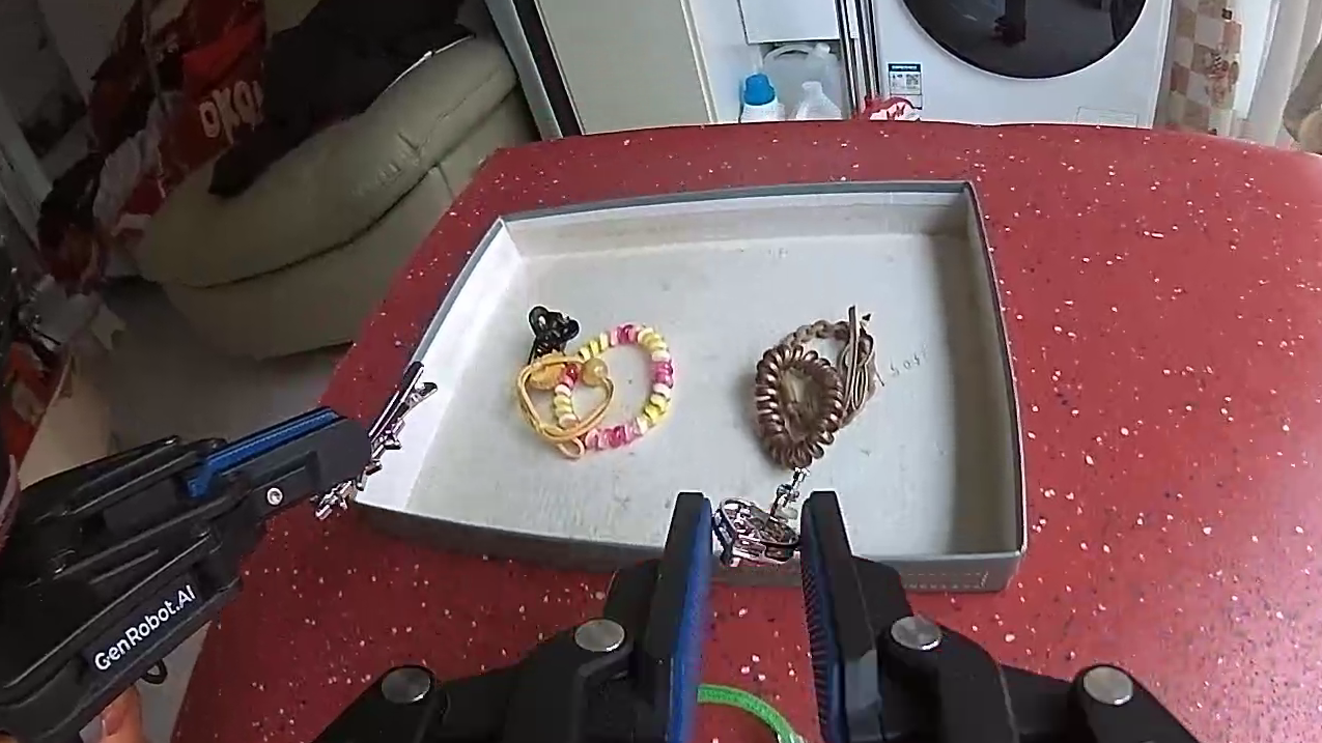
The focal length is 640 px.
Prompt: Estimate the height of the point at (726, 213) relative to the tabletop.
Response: Approximately 22 millimeters.

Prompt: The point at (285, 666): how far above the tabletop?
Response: Approximately 0 millimeters.

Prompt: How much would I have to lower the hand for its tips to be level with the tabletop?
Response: Approximately 113 millimeters.

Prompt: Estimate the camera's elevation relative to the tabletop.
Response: Approximately 233 millimeters.

